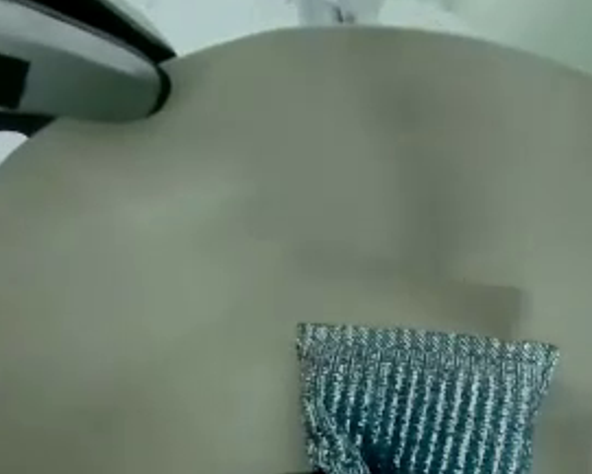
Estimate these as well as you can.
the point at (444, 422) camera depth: 93 millimeters
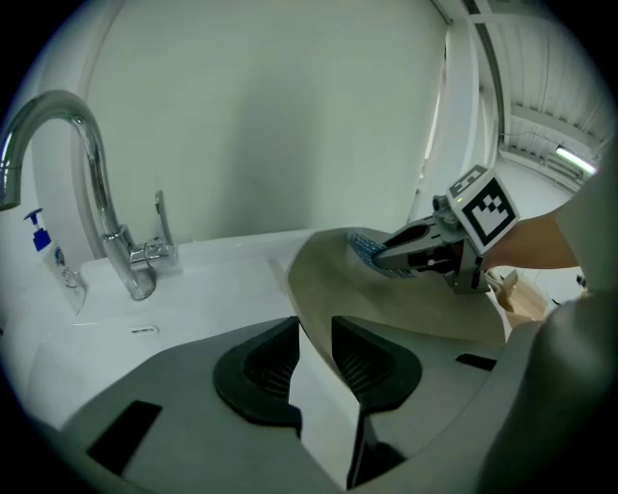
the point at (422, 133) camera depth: 475 millimeters
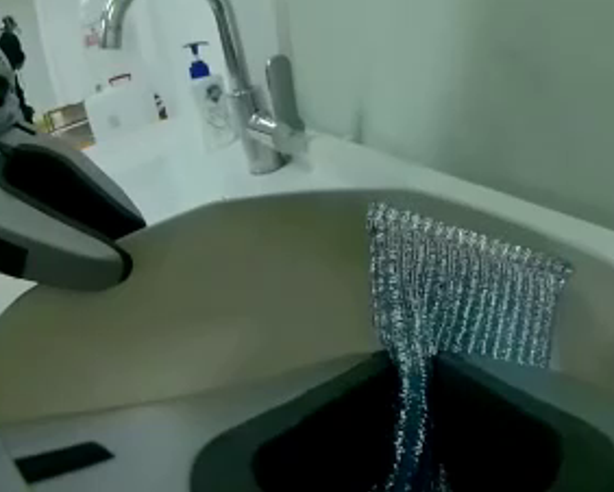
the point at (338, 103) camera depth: 519 millimeters
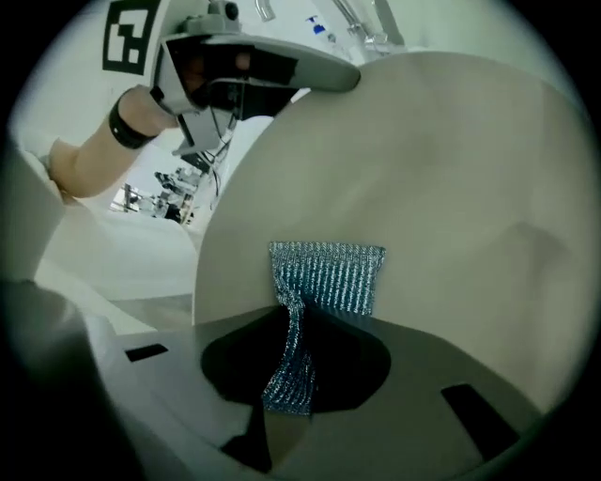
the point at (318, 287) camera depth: 113 millimeters
